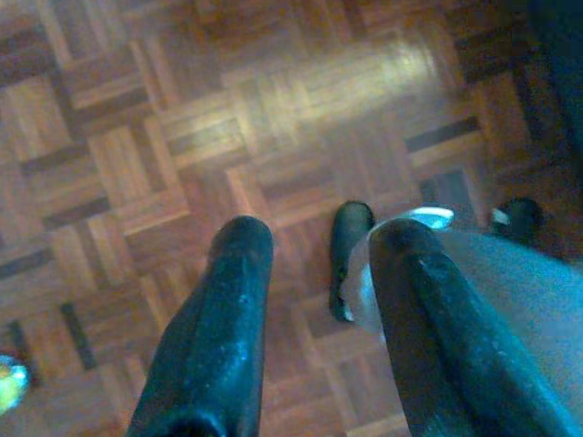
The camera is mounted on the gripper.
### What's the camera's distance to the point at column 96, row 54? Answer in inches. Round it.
approximately 25 inches

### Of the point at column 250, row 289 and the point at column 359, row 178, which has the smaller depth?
the point at column 250, row 289

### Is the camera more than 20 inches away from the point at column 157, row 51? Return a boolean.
true

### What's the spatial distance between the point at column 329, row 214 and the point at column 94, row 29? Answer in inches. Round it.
approximately 20 inches

